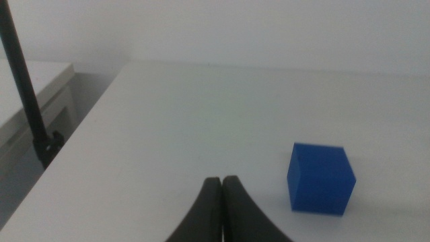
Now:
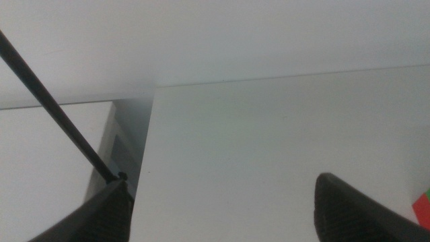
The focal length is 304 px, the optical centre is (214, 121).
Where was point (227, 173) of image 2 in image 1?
[196, 132]
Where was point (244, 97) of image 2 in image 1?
[228, 78]
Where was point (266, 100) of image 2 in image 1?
[253, 83]
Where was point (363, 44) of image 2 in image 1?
[361, 41]
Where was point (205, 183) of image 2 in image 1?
[166, 138]
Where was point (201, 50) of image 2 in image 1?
[189, 15]
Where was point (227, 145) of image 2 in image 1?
[201, 110]
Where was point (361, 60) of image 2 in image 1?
[357, 61]
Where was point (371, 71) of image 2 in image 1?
[367, 76]
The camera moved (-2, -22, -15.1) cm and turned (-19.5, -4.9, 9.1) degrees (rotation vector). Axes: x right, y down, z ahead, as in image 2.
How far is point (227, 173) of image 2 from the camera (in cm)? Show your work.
Match in image 1: (196, 132)
Lens distortion: small
With the camera's turn undone = (196, 132) rotated by (19.5, 4.9, -9.1) degrees = (215, 27)
Shift in y = 27 - 173 = -146 px
Pixels from centre = 27 - 121 = -94 px
Depth = (focal length × move down - pixels from centre × move ahead) / shift = (304 × (-22) - (-94) × (-15.1)) / (-146) = (-6688 - 1419.4) / (-146) = -8107.4 / (-146) = 55.5 cm
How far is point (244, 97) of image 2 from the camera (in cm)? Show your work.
Match in image 1: (228, 78)
Lens distortion: small
With the camera's turn undone = (228, 78) rotated by (19.5, 4.9, -9.1) degrees = (241, -42)
Shift in y = -42 - 97 = -139 px
Pixels from centre = -42 - 121 = -163 px
Depth = (focal length × move down - pixels from centre × move ahead) / shift = (304 × (-22) - (-163) × (-15.1)) / (-139) = (-6688 - 2461.3) / (-139) = -9149.3 / (-139) = 65.8 cm
